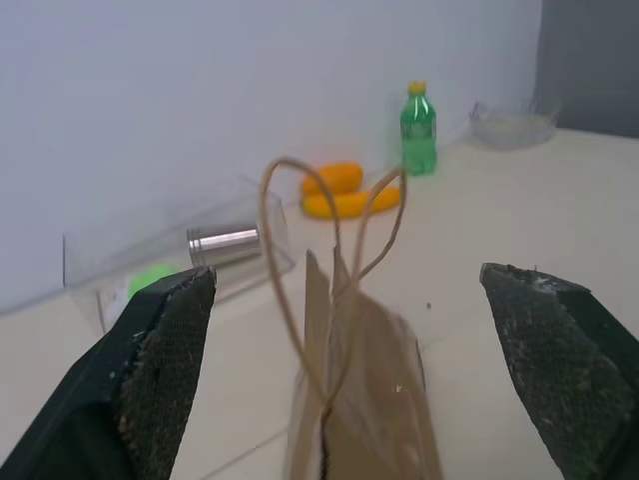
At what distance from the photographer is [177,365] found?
0.246 ft

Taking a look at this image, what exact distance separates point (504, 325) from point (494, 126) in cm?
76.5

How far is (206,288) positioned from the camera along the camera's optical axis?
0.317 ft

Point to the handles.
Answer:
(335, 230)

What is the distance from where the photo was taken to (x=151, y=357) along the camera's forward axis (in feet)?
0.21

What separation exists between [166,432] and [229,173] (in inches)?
22.57

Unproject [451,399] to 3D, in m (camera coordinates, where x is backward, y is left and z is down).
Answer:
(-0.310, -0.104, 0.123)

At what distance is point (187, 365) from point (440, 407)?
0.28 m

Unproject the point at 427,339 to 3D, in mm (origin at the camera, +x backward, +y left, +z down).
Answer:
(-368, -101, 90)

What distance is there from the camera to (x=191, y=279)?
0.09 m

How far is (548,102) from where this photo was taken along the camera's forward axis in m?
0.84

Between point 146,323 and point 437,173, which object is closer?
point 146,323

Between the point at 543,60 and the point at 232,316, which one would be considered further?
the point at 543,60

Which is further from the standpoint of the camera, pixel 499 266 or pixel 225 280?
pixel 225 280

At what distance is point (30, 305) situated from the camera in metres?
0.54

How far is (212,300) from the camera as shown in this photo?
10.0 centimetres

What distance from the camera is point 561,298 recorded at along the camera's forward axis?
2.87 inches
